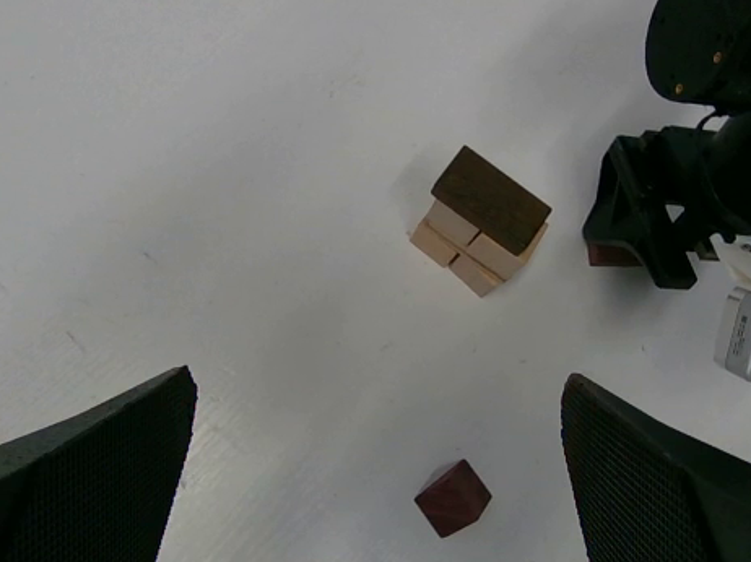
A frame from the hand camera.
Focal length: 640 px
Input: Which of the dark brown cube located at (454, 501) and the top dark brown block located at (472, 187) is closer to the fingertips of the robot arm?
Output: The top dark brown block — that one's closer.
